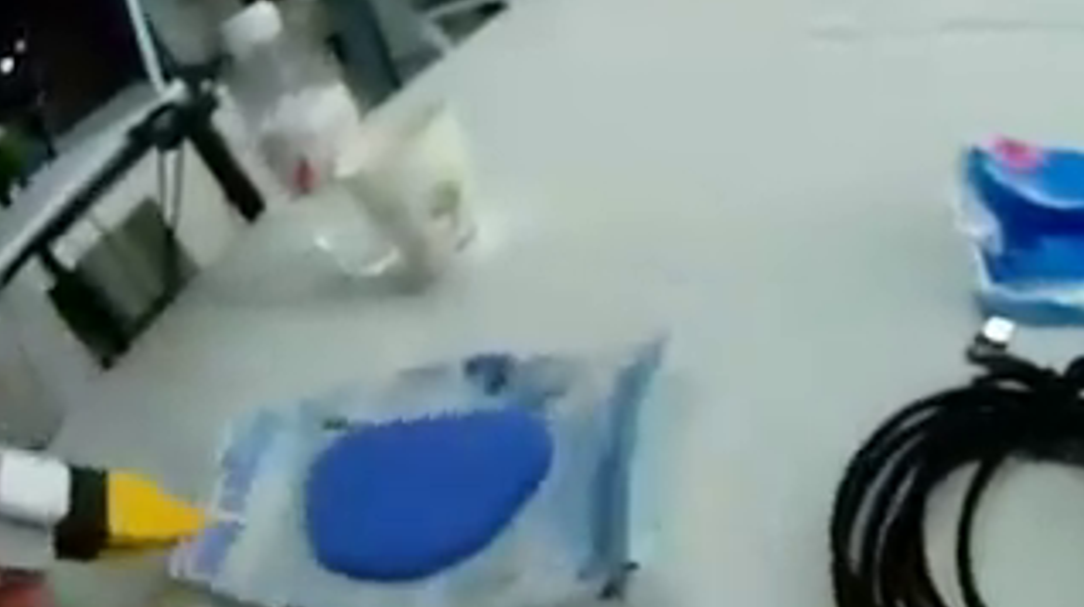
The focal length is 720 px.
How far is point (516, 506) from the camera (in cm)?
23.7
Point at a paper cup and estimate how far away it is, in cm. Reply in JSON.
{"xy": [407, 172], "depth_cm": 34.1}
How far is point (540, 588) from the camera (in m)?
0.211
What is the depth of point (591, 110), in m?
0.499
